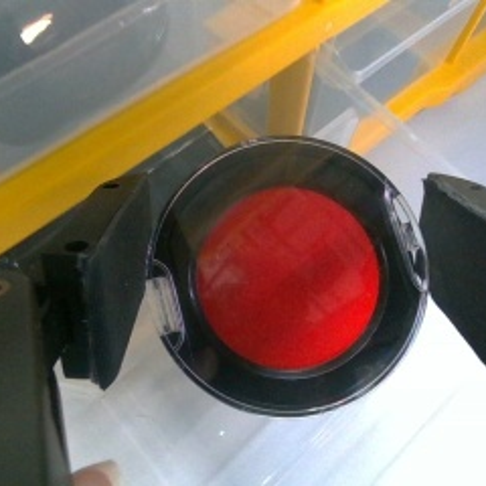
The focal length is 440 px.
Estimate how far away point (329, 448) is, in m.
0.18
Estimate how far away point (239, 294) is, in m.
0.09
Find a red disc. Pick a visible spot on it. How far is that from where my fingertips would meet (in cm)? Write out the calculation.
Where the fingertips would meet: pixel (276, 224), depth ≈ 10.8 cm
Red disc: pixel (288, 266), depth ≈ 8.7 cm
Forward = object depth − fingertip depth = 8.7 − 10.8 = -2.1 cm
Right of the fingertips ≈ 0.1 cm
Down from the fingertips ≈ 0.9 cm
Straight-line distance = √(forward² + right² + down²) = √((-2.1)² + 0.1² + 0.9²) = 2.3 cm
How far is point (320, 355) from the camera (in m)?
0.08
